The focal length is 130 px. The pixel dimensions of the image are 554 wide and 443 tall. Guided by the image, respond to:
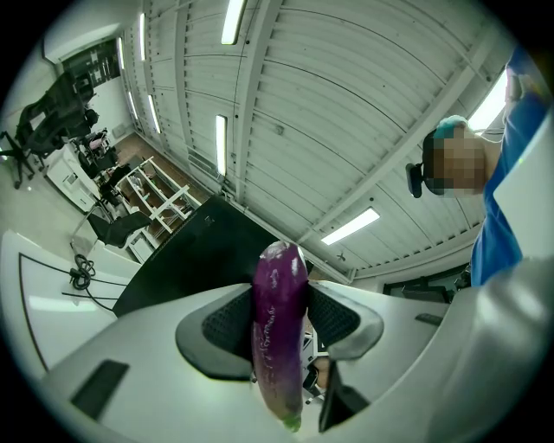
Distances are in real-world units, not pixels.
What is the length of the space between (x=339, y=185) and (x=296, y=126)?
104.1cm

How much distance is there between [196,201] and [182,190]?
481mm

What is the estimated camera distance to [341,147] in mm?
1437

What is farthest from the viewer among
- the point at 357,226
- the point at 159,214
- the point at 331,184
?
the point at 159,214

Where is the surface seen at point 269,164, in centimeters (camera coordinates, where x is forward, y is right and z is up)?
(224.7, -14.8, 98.3)

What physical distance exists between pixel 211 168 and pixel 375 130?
10.760ft

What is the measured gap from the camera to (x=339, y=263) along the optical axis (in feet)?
10.95

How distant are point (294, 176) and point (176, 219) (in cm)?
299.8

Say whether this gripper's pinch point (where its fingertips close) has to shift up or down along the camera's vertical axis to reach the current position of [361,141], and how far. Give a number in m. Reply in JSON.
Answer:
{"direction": "up", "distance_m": 0.970}

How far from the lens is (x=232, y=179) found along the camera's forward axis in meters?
3.11

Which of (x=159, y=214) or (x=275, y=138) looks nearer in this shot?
(x=275, y=138)

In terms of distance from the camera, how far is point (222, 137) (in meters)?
1.79

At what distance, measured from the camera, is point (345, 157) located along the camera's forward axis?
1489mm

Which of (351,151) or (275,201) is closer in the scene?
(351,151)

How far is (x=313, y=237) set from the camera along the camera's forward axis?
3076mm

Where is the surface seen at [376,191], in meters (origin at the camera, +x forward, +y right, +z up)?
(1.552, 1.361, 0.387)

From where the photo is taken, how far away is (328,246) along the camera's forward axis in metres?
3.01

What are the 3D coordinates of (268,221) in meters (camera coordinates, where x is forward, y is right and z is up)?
(3.675, -0.256, -0.069)

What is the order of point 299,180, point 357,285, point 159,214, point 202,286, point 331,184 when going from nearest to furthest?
point 202,286
point 331,184
point 299,180
point 159,214
point 357,285

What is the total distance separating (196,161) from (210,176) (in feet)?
2.05

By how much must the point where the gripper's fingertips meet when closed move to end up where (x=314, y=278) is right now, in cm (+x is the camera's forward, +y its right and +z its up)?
(315.1, 97.3, -151.8)

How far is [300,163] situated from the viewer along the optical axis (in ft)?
6.28

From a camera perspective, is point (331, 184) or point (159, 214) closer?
point (331, 184)

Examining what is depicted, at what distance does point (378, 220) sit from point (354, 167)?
981 millimetres

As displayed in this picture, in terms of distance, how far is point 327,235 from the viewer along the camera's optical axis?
2223 millimetres

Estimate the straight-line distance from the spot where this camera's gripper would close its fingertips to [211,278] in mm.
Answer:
254

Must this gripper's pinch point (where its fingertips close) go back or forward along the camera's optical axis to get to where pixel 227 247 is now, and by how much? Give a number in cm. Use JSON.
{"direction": "forward", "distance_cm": 21.3}
